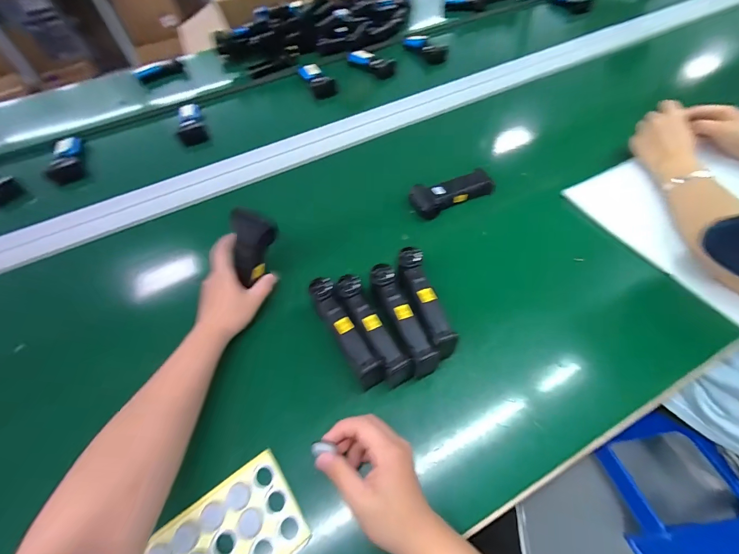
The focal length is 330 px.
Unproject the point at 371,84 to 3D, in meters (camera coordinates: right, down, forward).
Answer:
(0.009, -0.586, 1.011)

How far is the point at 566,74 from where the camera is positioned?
1.64 meters

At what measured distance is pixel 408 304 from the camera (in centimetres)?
44.4

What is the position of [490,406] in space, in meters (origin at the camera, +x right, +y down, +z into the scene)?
(0.227, 0.243, 0.619)

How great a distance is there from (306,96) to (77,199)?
0.68 metres

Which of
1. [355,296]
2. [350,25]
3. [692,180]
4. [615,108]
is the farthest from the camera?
[615,108]

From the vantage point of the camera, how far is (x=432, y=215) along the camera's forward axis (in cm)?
59.9

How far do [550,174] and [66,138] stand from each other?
222.8 centimetres

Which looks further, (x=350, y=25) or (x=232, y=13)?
(x=232, y=13)

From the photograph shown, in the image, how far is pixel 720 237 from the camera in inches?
17.22

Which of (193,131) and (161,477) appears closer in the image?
(161,477)

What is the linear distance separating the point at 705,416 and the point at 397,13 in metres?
1.29

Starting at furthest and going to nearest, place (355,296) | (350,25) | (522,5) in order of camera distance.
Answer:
(522,5), (350,25), (355,296)

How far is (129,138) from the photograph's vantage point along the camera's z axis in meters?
0.91

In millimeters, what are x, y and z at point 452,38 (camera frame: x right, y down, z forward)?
(299, -853, 1185)

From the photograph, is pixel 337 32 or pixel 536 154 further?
pixel 536 154

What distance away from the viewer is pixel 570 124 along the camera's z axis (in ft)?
5.84

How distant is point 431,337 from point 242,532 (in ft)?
0.99

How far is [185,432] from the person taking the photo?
1.218 feet

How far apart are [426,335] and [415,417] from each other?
0.964ft

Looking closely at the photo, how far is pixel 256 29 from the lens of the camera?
969mm

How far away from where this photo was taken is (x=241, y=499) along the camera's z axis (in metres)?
0.38

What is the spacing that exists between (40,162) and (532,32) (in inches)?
60.80
